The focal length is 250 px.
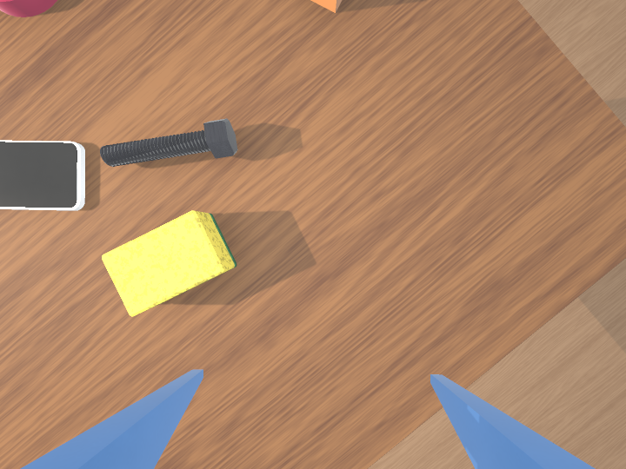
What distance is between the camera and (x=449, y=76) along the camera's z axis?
9.66 inches

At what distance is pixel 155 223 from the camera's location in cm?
25.2

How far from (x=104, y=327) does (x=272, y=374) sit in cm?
18.0

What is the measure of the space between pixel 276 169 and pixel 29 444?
387mm

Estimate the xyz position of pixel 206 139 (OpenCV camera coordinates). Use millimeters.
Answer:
(-95, -85, 219)

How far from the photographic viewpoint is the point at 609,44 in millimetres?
1165

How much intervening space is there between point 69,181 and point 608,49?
2.06m

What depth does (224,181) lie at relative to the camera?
9.85 inches

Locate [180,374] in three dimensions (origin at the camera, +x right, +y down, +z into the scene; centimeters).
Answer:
(-13.7, 14.5, 25.3)

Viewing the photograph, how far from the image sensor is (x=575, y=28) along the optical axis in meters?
1.17

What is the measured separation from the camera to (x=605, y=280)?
1.18 m

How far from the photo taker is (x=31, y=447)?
10.11 inches

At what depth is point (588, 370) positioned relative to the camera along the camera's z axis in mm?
1185

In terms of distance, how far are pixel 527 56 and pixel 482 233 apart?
0.18 metres
